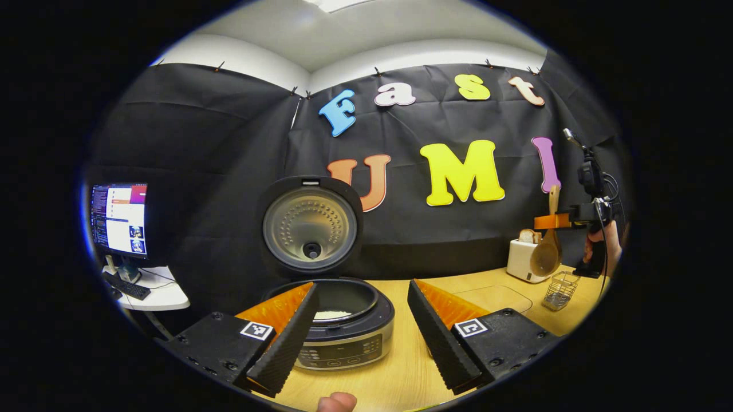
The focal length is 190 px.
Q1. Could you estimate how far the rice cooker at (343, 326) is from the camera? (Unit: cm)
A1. around 19.0 cm

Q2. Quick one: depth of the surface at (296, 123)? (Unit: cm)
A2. around 105.5 cm

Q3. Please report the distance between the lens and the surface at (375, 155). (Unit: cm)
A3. around 84.3 cm

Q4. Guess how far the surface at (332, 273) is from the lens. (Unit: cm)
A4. around 38.8 cm

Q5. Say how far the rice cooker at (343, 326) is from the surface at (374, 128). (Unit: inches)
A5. around 36.8 in

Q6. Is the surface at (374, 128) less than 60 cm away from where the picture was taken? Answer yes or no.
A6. no

